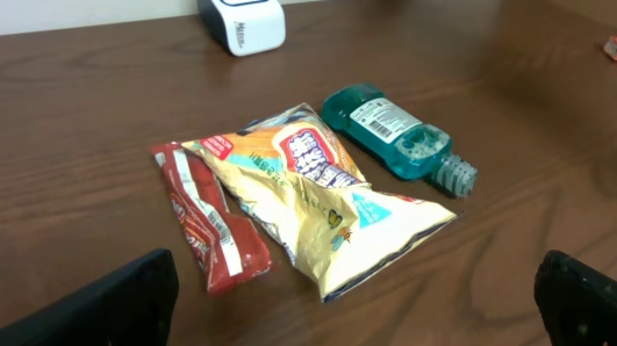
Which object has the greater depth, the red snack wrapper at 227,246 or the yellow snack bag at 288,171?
the yellow snack bag

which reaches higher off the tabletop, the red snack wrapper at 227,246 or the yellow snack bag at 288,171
the yellow snack bag

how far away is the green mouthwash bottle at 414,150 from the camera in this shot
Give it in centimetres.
36 centimetres

